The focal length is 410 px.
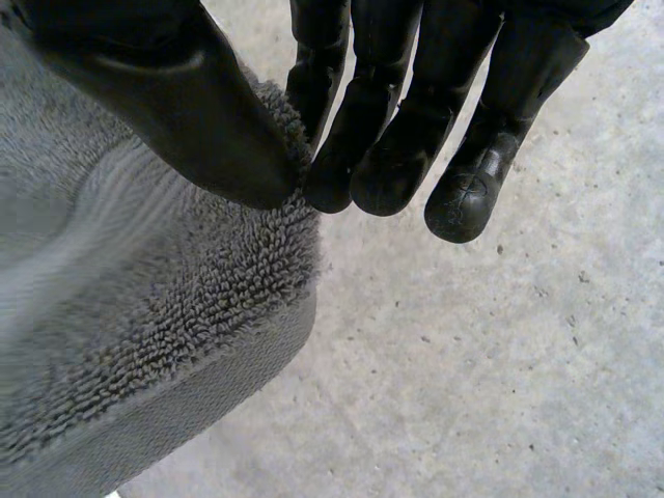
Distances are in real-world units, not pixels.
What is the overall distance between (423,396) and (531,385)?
133 millimetres

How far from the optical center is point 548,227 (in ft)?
1.701

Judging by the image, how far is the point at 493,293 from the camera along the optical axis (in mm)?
520

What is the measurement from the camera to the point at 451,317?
20.58 inches

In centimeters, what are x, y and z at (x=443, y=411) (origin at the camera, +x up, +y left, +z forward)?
(-20.8, -14.5, 51.2)

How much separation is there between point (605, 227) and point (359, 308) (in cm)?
32.5

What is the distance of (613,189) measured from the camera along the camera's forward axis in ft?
1.676

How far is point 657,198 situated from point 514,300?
0.215 m

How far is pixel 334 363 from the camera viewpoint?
533 millimetres

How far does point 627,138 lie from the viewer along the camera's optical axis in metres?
0.514

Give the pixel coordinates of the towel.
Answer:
[146, 312]

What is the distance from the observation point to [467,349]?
20.33 inches

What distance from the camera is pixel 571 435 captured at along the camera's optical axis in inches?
19.32

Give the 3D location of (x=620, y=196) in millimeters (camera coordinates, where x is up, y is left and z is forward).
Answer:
(62, -368, 509)

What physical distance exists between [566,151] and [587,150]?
0.025 meters
